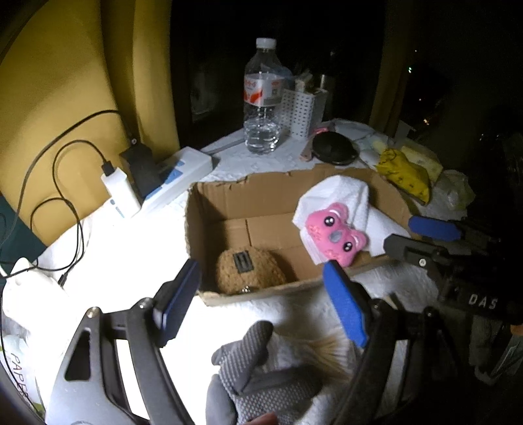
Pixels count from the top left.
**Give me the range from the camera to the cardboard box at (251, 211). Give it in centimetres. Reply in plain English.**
The distance from the camera to the cardboard box at (251, 211) is 26.1 centimetres.

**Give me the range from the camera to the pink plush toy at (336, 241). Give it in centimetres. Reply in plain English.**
The distance from the camera to the pink plush toy at (336, 241) is 21.3 centimetres.

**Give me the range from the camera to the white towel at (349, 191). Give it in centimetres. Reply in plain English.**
The distance from the camera to the white towel at (349, 191) is 21.9 centimetres.

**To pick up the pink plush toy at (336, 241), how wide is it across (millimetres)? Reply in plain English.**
A grasp on the pink plush toy at (336, 241) requires a jaw opening of about 45 millimetres.

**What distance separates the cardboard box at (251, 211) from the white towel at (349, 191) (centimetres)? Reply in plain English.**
The distance of the cardboard box at (251, 211) from the white towel at (349, 191) is about 12.6 centimetres.

